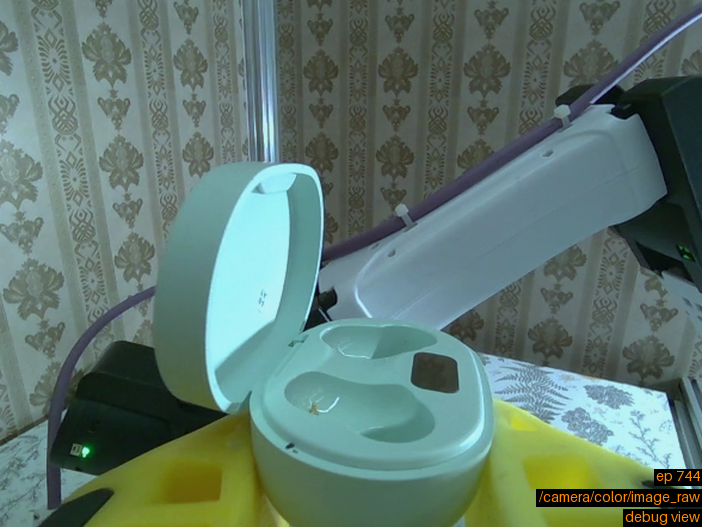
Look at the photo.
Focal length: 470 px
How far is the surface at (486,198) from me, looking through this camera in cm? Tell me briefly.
The camera is 23.0 centimetres from the surface at (486,198).
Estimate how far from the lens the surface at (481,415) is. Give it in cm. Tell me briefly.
The surface at (481,415) sits about 7.0 centimetres away.
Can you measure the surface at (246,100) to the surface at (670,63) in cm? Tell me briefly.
The distance is about 65.4 centimetres.
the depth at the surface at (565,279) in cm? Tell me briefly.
Approximately 70.2 centimetres.
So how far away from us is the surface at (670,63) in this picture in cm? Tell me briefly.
About 58.0 centimetres from the camera.
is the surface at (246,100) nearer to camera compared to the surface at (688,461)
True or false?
False
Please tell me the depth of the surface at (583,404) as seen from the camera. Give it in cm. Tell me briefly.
Approximately 60.5 centimetres.
